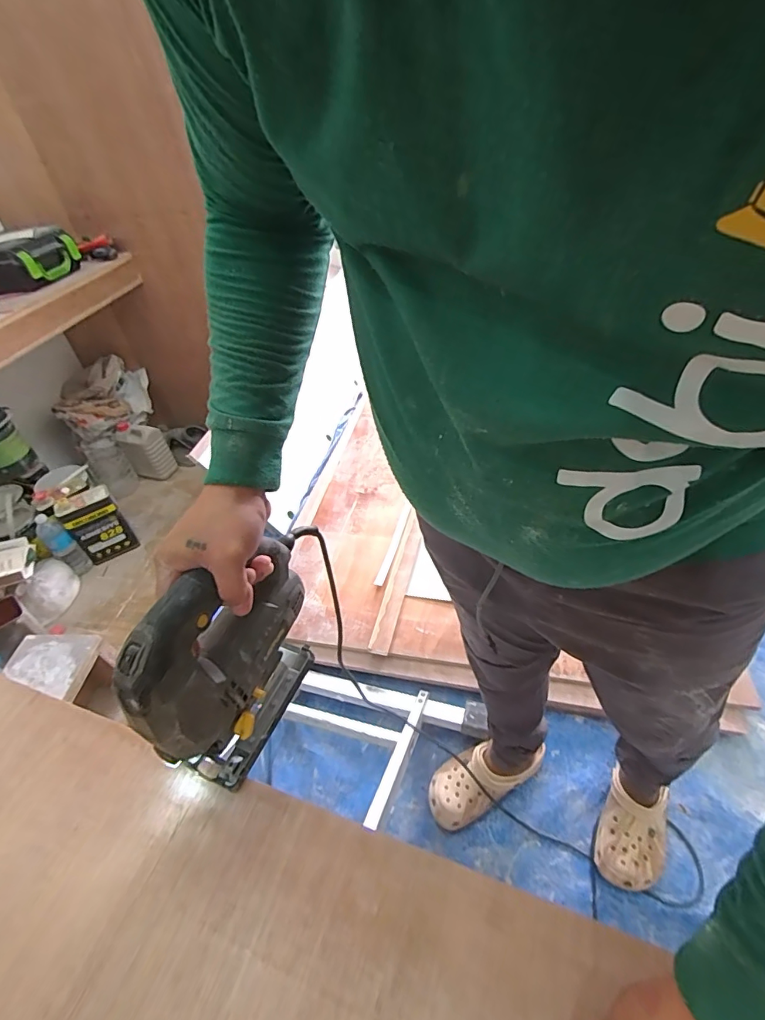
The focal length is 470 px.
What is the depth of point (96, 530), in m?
1.590
